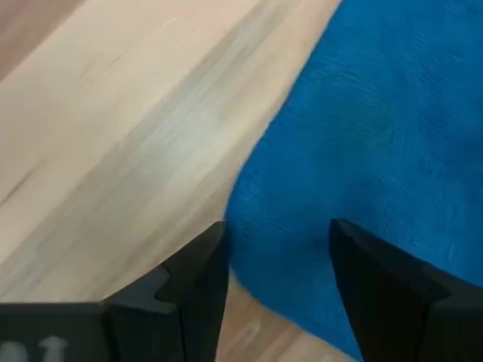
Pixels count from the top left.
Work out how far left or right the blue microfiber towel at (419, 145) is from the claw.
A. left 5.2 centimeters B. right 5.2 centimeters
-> B
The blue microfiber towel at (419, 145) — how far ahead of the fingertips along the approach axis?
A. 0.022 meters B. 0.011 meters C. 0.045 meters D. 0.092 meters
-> A
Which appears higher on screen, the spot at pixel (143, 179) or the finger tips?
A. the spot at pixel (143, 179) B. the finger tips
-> A
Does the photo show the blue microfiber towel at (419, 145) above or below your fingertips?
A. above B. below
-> A
